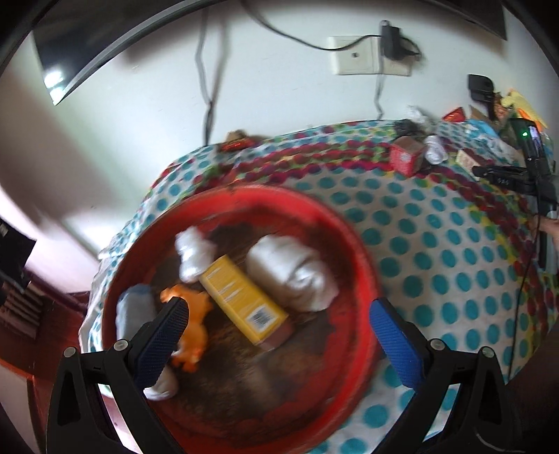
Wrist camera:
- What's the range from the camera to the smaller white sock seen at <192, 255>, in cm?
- approx. 22.3 centimeters
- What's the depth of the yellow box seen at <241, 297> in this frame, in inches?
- approx. 6.7 inches
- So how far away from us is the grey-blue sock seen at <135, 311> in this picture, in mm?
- approx. 197 millimeters
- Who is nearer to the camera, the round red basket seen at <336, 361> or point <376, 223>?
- the round red basket seen at <336, 361>
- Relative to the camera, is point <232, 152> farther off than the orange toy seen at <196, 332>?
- yep
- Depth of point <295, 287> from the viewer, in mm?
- approx. 175 millimeters
